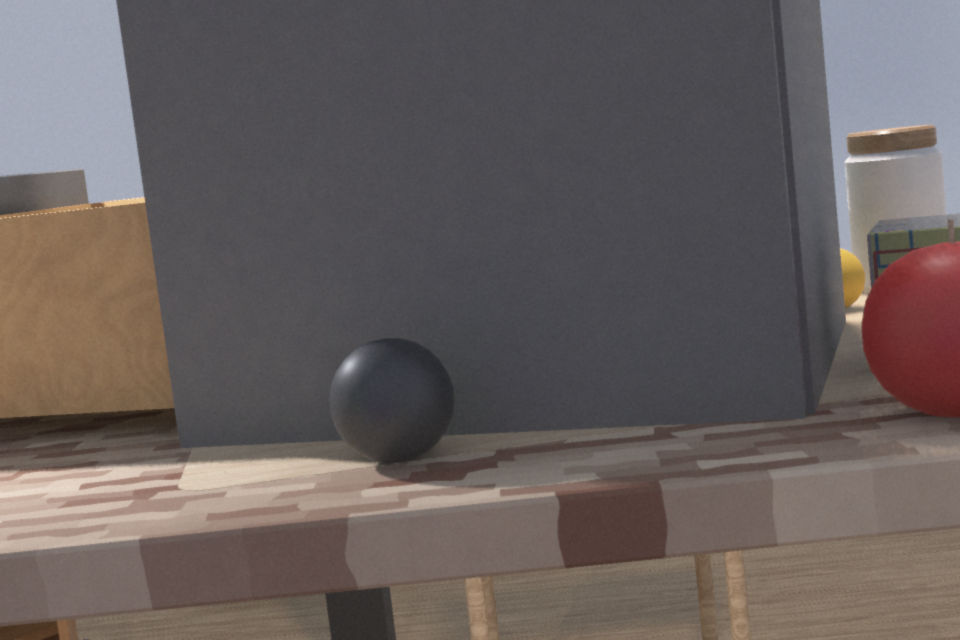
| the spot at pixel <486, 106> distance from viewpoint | 25.8 inches |
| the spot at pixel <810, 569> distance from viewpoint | 124.6 inches |
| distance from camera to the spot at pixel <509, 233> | 26.0 inches |
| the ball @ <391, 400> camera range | 24.0 inches |
